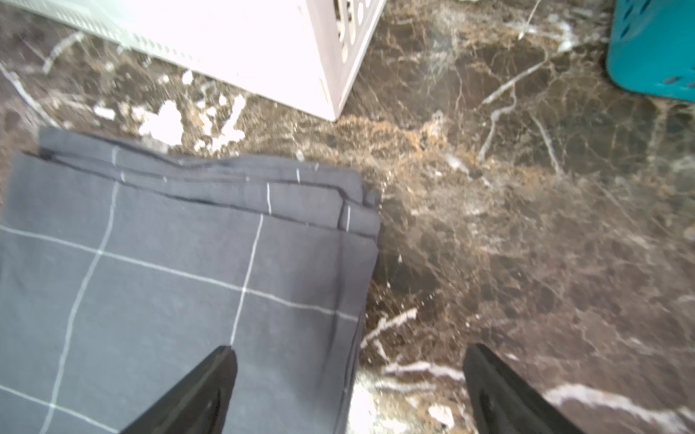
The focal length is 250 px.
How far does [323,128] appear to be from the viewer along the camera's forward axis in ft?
0.543

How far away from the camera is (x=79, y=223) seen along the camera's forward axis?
0.560 ft

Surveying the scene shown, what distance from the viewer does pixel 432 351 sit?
14.0 cm

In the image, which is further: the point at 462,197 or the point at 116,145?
the point at 116,145

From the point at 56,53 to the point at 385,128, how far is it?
0.881ft

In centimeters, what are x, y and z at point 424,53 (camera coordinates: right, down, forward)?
(5.1, -10.1, 16.6)

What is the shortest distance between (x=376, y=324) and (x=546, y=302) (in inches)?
3.74

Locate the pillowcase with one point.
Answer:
(167, 265)

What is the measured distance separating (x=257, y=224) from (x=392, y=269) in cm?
8.9

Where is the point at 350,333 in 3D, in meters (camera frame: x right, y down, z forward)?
(0.002, 0.064, 0.145)

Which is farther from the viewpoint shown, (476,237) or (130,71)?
(130,71)

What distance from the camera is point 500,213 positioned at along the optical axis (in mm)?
147

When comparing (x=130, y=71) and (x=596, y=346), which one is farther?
(x=130, y=71)

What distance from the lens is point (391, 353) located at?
0.465ft

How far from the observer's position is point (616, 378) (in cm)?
12.9

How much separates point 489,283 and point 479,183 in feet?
0.182

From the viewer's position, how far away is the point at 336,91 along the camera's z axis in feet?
0.485

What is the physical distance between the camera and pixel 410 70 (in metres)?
0.165
